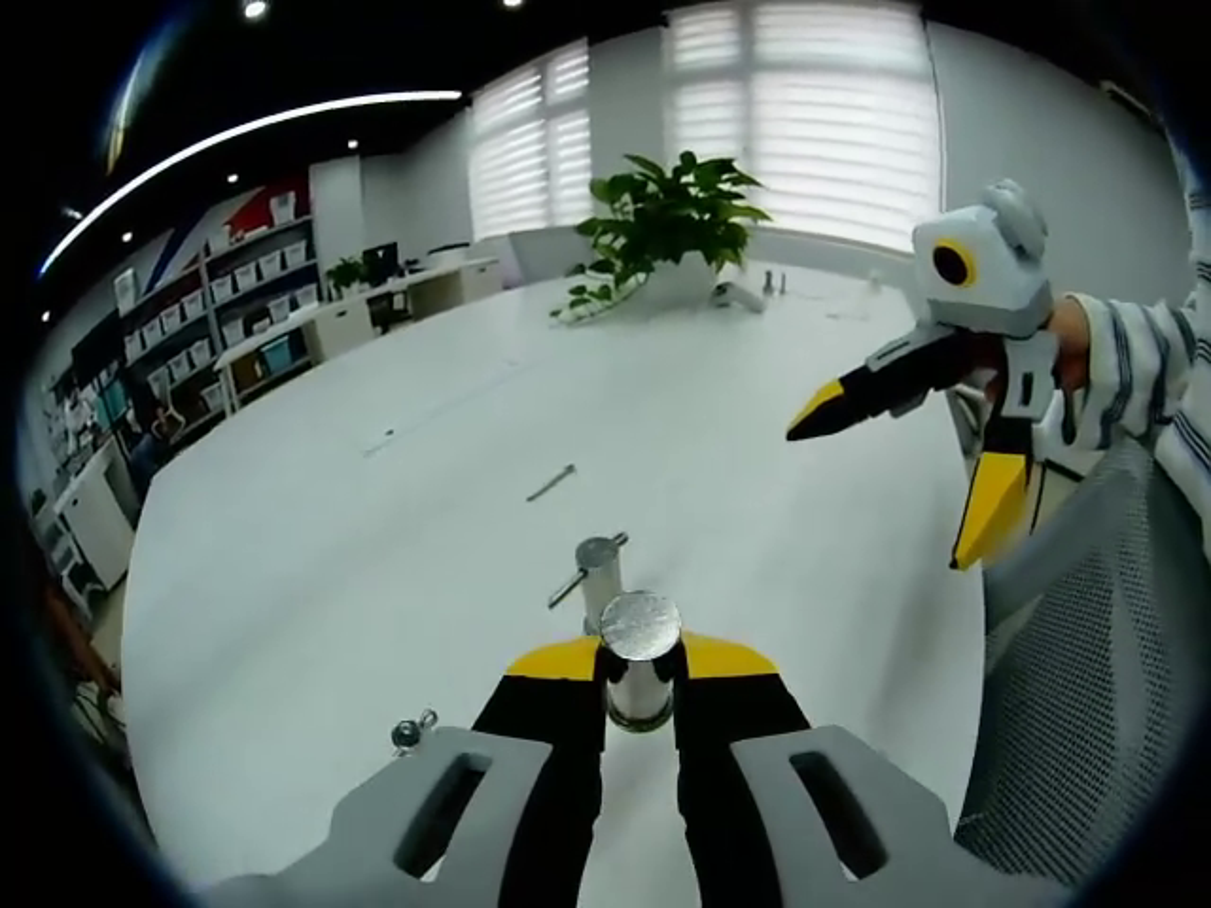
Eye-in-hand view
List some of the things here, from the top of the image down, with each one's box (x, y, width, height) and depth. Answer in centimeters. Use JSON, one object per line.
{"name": "green potted plant", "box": [551, 151, 219, 171], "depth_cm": 71.6}
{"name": "white desk", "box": [123, 269, 861, 637], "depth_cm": 26.1}
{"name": "small metal bolt", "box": [390, 707, 49, 50], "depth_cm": 9.9}

